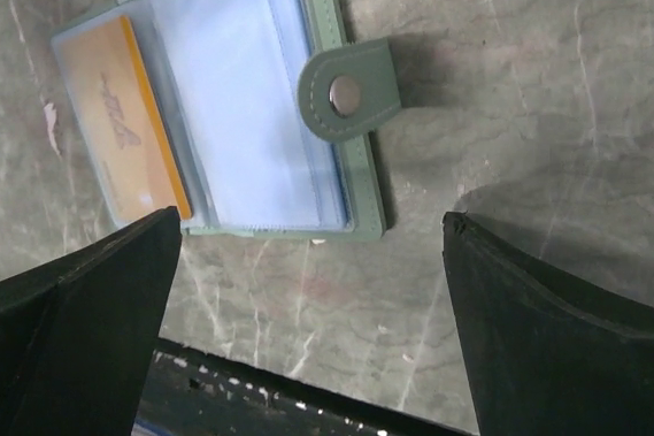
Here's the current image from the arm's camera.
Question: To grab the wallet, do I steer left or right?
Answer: Left.

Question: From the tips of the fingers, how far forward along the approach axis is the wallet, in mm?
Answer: 48 mm.

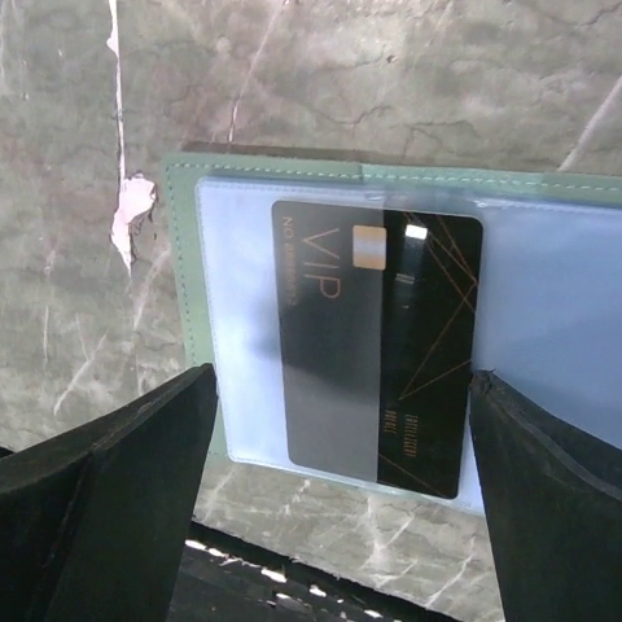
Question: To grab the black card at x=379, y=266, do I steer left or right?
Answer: Right.

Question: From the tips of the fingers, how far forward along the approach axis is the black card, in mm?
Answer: 22 mm.

